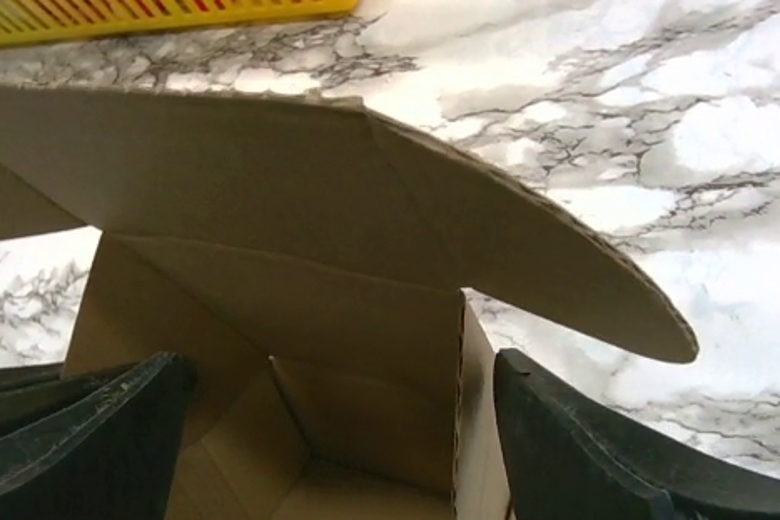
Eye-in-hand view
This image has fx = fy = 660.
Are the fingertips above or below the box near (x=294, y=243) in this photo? below
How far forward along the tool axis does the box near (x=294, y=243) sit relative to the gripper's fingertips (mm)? 15
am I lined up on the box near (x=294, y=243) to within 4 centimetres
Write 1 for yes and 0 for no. 1
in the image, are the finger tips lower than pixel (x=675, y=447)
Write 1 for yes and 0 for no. 0
